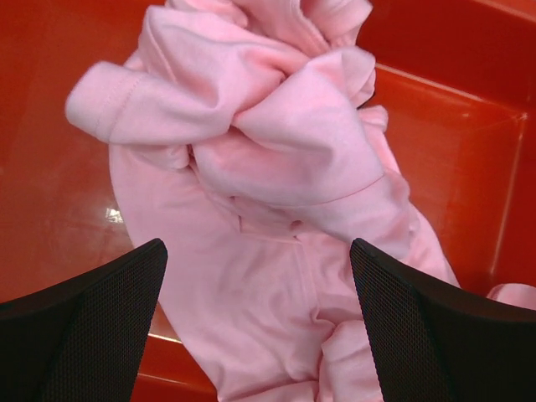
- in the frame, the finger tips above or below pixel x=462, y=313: above
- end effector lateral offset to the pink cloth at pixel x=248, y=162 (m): 0.005 to the left
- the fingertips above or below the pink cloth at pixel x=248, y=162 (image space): below
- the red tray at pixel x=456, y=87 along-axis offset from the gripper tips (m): 0.136
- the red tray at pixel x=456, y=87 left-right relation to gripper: right
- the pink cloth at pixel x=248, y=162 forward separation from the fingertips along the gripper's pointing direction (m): 0.048
